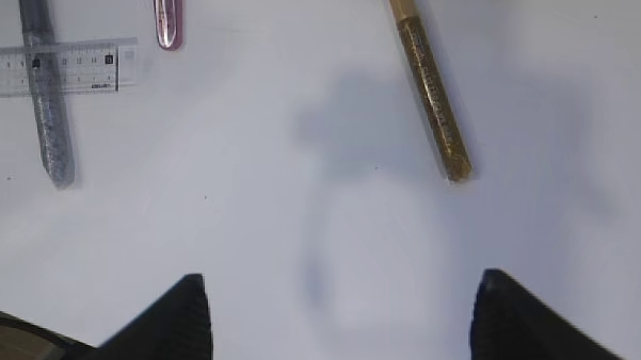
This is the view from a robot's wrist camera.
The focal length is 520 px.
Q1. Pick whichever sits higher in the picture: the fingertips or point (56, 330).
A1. The fingertips.

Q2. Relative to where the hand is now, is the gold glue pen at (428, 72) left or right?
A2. Right.

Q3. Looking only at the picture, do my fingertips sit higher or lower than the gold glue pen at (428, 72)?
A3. Lower.

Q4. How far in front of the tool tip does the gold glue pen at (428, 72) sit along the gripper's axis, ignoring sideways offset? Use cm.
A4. 19.2 centimetres.

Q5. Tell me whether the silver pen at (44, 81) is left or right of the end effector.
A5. Left.

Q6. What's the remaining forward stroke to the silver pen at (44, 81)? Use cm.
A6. 21.7 centimetres.

